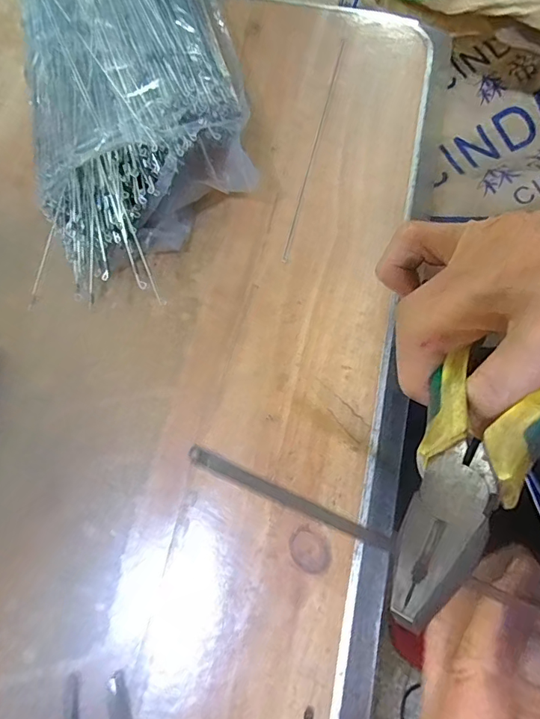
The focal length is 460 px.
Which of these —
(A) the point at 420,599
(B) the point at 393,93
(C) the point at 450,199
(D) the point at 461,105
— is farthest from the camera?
(C) the point at 450,199

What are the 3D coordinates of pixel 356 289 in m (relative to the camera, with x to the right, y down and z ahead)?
(0.048, -0.039, 0.252)

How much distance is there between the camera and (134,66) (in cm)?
24.0

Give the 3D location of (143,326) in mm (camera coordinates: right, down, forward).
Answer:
(-68, -19, 255)

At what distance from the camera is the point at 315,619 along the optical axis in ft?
0.727

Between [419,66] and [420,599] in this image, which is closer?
[420,599]

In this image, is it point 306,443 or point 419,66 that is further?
point 419,66

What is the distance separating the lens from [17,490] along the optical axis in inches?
9.39

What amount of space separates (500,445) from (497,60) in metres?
0.414

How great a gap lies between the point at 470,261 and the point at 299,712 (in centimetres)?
20.4

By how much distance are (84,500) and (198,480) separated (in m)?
0.055

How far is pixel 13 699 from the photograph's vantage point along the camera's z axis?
0.221 m

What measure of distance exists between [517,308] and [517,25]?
0.919 feet

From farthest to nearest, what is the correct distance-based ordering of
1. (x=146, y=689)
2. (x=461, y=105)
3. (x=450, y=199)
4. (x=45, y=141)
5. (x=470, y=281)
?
(x=450, y=199) > (x=461, y=105) > (x=45, y=141) > (x=146, y=689) > (x=470, y=281)

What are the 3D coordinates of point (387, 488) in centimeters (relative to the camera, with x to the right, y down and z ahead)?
(5.7, 6.2, 22.8)

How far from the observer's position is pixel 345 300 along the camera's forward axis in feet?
0.826

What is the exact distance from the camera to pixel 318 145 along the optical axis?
274 millimetres

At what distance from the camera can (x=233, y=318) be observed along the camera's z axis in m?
0.253

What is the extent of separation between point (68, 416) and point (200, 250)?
0.112m

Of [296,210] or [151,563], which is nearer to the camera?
[151,563]

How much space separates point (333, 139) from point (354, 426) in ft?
0.576

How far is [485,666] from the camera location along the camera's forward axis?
0.536 ft

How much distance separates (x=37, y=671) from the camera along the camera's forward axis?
22.3 centimetres
